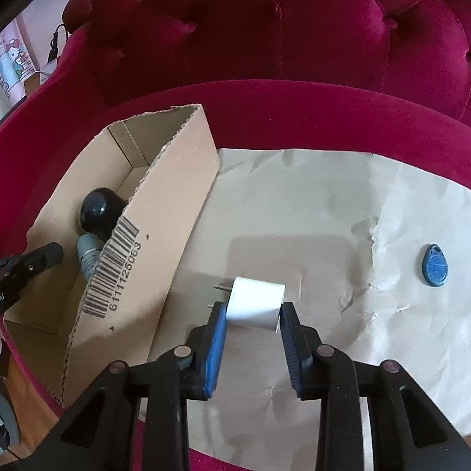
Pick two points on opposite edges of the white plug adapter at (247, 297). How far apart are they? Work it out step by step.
Actual size ≈ 2.6 cm
Endpoints: (243, 326), (251, 279)
Apparent size = sqrt((251 - 243)^2 + (326 - 279)^2) = 48 px
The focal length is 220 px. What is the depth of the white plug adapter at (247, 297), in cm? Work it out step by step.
Depth = focal length * actual size / apparent size = 220 * 2.6 / 48 = 11.9 cm
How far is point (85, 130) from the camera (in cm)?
33.4
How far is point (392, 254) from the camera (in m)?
0.139
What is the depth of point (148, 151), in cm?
18.8
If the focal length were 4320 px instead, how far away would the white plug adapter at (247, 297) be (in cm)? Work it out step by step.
Depth = focal length * actual size / apparent size = 4320 * 2.6 / 48 = 234.0 cm
